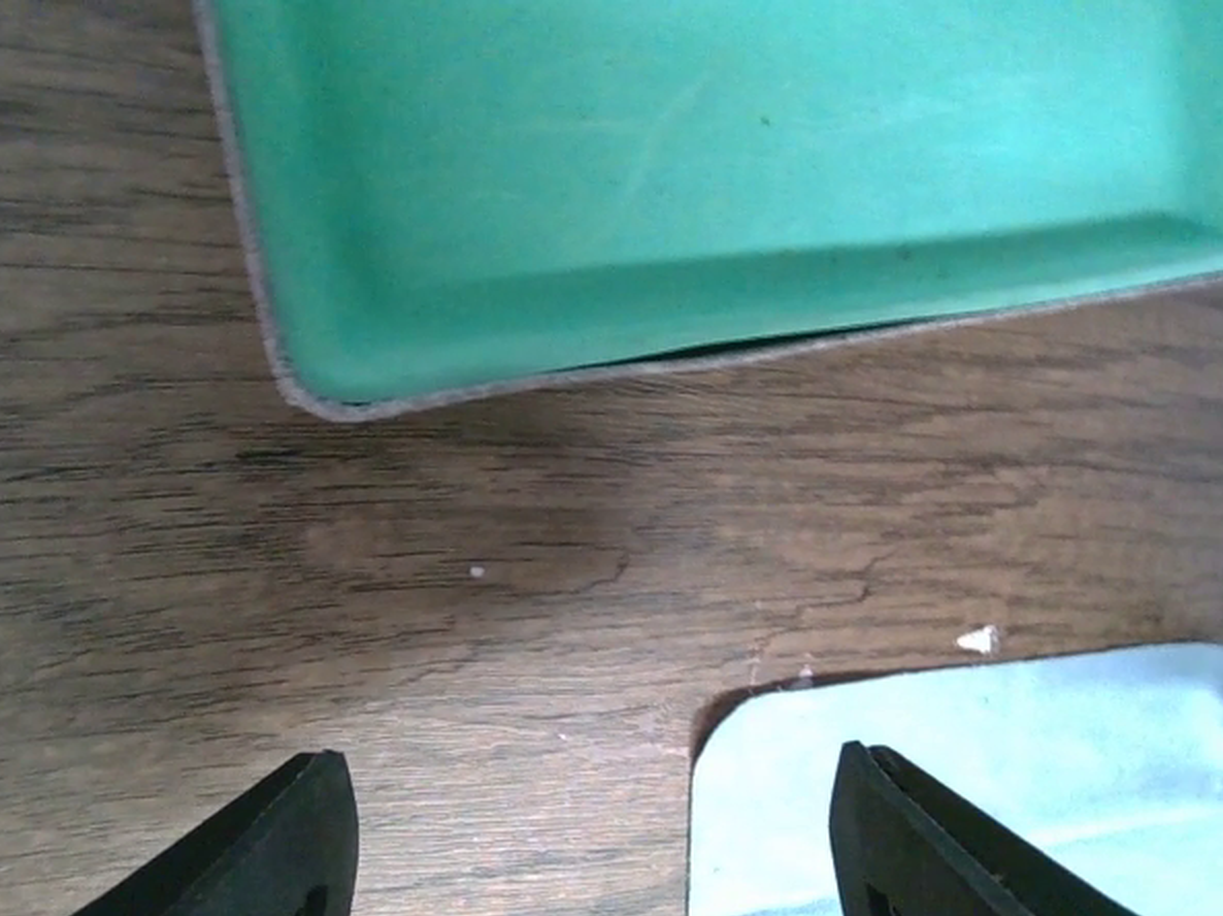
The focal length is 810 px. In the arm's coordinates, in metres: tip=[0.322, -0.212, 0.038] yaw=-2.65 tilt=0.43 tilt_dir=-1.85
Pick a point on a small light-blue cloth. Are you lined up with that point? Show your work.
Small light-blue cloth: at (1102, 754)
Where the gripper would land: (534, 705)
Offset right in the picture ≈ 0.117 m
Offset up in the picture ≈ -0.027 m
Picture right, in the arm's axes = (cos(yaw), sin(yaw)) = (cos(-2.65), sin(-2.65)) = (-0.882, -0.472)
Picture up, in the arm's axes = (-sin(yaw), cos(yaw)) = (0.472, -0.882)
Move = offset right × picture right + offset up × picture up = 0.117 × (-0.882, -0.472) + (-0.027) × (0.472, -0.882) = (-0.116, -0.031) m
Goal = tip + move = (0.322, -0.212) + (-0.116, -0.031) = (0.206, -0.243) m
Length of the move = √((-0.116)² + (-0.031)²) = 0.120 m
Lined up (within 0.02 m)? 0.120 ≥ 0.02, so no
